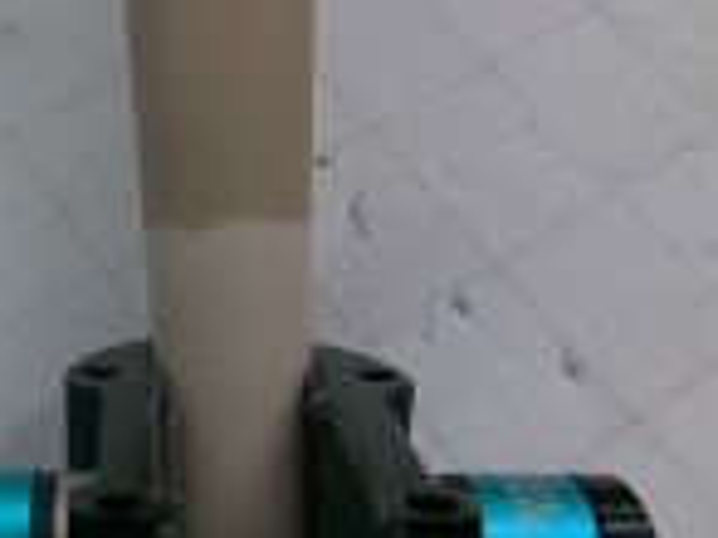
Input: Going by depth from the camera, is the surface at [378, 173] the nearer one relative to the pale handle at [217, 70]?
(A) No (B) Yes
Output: A
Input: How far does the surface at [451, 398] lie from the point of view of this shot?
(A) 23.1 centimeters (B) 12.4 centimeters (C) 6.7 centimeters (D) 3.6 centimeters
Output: B
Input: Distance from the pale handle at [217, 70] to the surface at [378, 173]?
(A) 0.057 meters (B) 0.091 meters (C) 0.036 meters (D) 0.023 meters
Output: A
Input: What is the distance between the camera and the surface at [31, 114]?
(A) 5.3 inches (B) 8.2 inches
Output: A
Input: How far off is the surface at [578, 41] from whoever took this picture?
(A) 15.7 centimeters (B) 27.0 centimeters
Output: A
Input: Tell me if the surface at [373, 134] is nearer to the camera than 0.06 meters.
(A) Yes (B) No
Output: B
